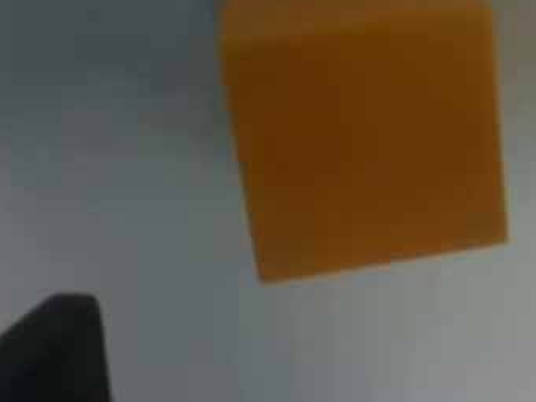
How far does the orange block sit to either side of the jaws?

left 0.3 inches

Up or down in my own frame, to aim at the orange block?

up

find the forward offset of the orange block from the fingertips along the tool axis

0.9 inches

